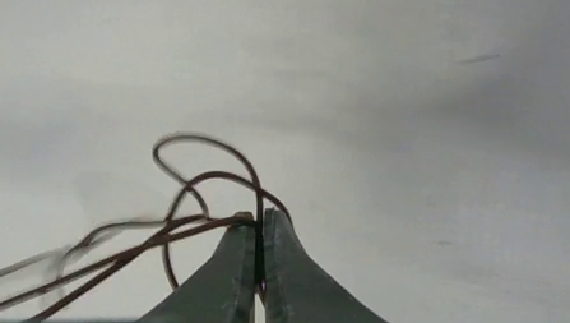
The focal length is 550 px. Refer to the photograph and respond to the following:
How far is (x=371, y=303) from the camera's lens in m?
0.22

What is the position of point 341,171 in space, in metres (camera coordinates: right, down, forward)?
(0.021, 0.004, 0.213)

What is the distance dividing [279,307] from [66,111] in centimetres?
23.6

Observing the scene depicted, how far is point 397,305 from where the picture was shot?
8.56 inches

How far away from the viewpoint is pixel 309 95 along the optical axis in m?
0.21

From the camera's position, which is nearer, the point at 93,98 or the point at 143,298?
the point at 93,98

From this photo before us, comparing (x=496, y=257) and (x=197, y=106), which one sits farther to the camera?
(x=197, y=106)

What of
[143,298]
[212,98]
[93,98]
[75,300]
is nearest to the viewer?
[212,98]

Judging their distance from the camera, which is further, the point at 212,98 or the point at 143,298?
the point at 143,298

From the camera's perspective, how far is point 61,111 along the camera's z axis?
286 millimetres

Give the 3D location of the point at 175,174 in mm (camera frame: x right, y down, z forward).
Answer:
(-52, 6, 257)

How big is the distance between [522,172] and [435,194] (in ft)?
0.10

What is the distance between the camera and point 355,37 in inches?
7.66

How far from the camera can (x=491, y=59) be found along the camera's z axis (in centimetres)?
17.4

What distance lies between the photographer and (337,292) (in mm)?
89

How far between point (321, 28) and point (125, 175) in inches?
5.21

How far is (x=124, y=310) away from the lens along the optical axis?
1.007ft

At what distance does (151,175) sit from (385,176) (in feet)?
0.39

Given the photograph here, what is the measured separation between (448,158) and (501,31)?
0.04 metres

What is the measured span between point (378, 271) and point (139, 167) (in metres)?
0.12

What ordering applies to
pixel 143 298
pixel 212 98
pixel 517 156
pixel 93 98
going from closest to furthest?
pixel 517 156, pixel 212 98, pixel 93 98, pixel 143 298

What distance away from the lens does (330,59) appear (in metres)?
0.20

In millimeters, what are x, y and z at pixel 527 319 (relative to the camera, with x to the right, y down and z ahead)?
(84, 55, 193)
